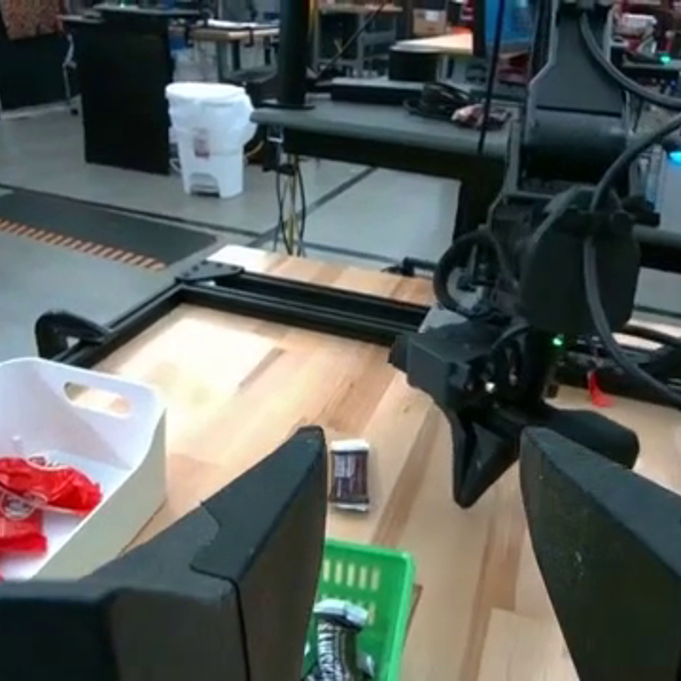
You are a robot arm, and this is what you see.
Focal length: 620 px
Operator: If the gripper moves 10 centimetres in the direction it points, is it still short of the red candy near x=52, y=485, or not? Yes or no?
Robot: Yes
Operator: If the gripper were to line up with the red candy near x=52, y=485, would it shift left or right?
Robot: left
